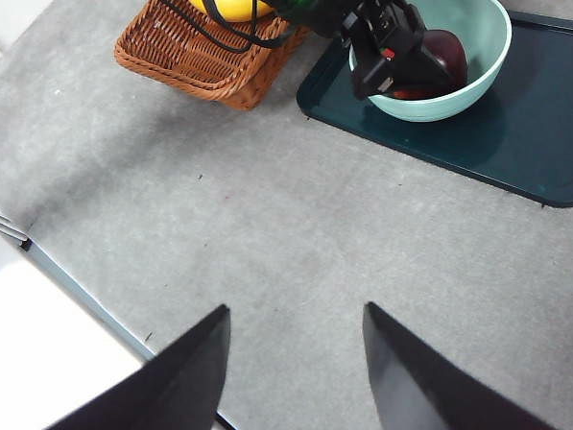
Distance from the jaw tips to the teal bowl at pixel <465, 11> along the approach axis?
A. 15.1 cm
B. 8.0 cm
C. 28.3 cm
C
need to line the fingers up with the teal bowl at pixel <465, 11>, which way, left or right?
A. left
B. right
B
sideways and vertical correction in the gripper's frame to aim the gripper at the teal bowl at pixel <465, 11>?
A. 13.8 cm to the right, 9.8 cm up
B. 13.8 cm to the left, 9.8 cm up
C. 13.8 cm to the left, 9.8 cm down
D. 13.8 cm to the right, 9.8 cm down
A
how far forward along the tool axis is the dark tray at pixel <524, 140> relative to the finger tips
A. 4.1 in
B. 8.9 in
B
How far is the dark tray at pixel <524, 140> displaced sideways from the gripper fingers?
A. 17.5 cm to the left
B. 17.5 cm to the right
B
